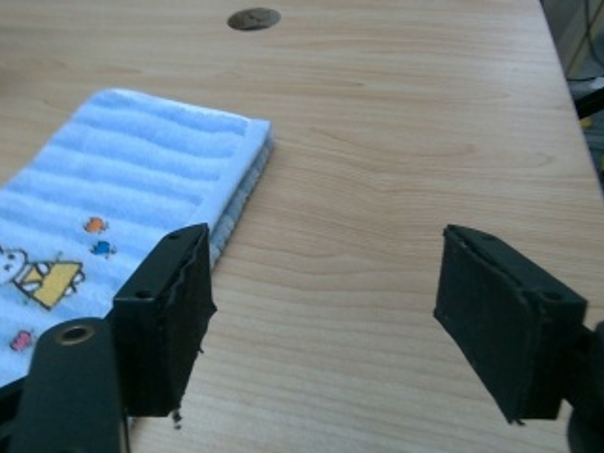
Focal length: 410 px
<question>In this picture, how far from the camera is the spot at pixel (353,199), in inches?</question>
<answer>8.7 inches</answer>
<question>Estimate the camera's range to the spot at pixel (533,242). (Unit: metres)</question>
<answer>0.197 metres</answer>
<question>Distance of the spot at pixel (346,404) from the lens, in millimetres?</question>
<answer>152 millimetres</answer>
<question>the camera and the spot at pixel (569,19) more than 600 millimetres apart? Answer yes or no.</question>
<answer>Yes</answer>
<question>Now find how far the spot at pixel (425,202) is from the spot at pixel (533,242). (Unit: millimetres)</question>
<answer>53 millimetres</answer>
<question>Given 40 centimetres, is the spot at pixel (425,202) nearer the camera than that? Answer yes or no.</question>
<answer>Yes</answer>
